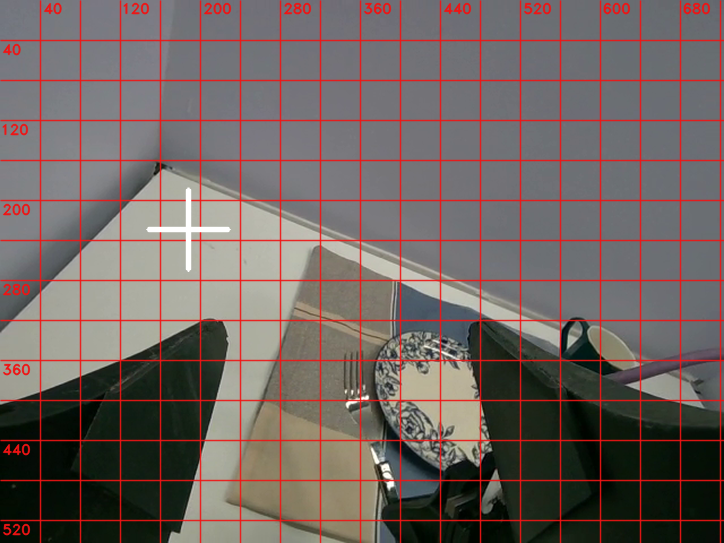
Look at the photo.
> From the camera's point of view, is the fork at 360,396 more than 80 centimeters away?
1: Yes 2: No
2
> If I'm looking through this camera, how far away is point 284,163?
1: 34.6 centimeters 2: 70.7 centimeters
2
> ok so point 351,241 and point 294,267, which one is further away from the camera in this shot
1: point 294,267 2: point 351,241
2
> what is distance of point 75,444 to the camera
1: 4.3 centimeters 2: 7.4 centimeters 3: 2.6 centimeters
2
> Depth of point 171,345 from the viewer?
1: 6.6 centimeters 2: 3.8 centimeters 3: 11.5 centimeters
3
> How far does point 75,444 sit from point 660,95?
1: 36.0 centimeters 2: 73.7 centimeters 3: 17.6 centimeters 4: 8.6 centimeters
2
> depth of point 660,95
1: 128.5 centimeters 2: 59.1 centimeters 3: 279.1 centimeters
2
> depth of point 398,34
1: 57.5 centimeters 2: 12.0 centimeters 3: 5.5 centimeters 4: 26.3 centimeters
1
